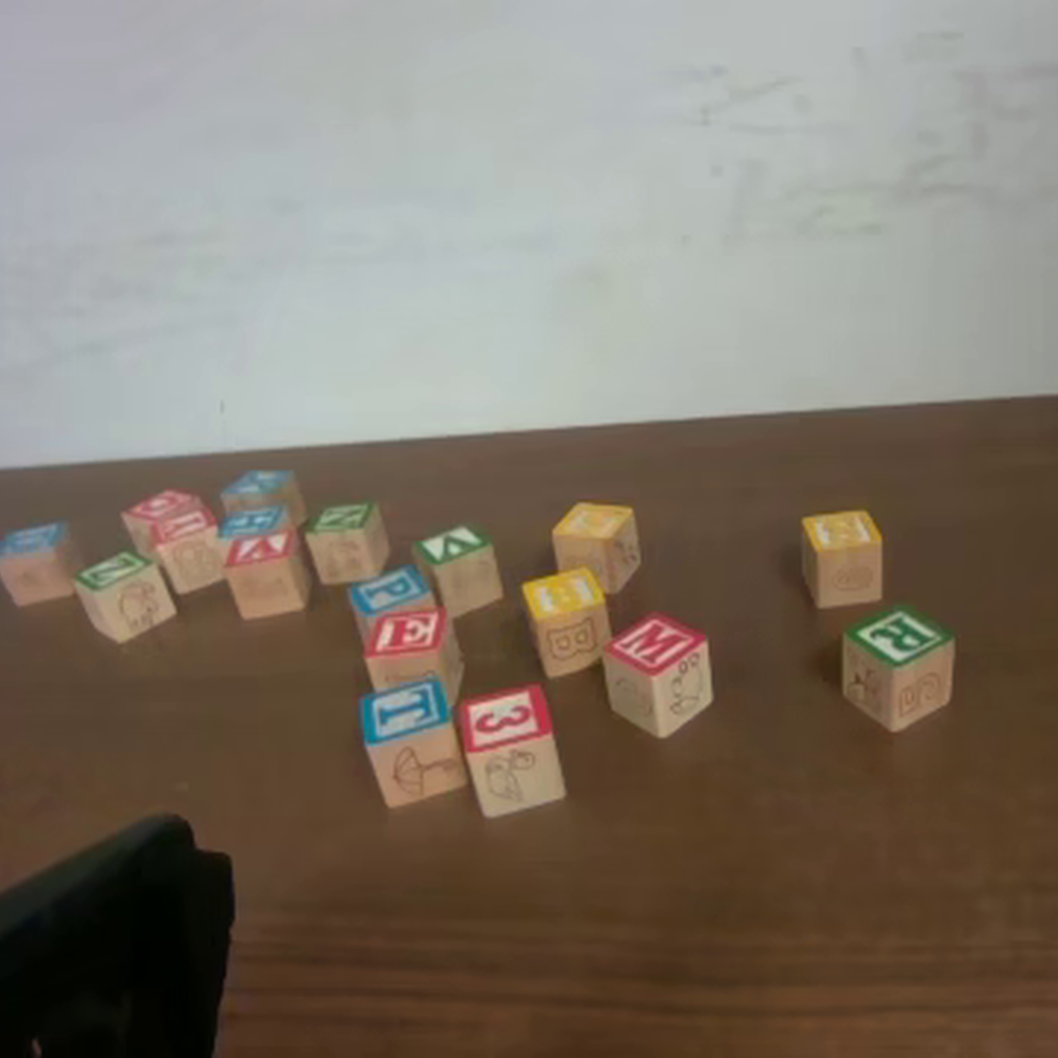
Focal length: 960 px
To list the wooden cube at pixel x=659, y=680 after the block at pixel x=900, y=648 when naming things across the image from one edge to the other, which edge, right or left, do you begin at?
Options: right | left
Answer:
right
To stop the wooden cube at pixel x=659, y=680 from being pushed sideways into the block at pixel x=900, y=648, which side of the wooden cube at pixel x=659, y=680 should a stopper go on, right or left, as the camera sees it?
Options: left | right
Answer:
right
